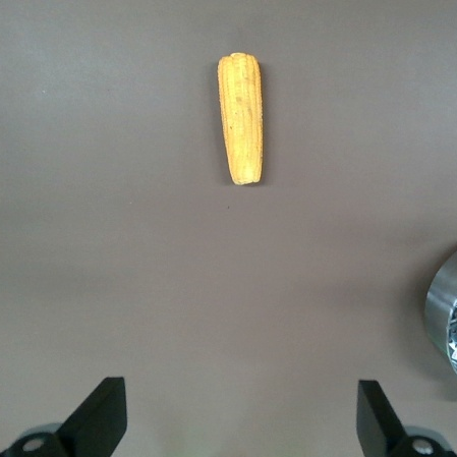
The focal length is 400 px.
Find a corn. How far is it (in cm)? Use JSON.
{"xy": [240, 94], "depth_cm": 46.4}
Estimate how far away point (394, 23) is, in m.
0.489
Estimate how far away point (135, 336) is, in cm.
59.5
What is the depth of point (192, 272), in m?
0.570
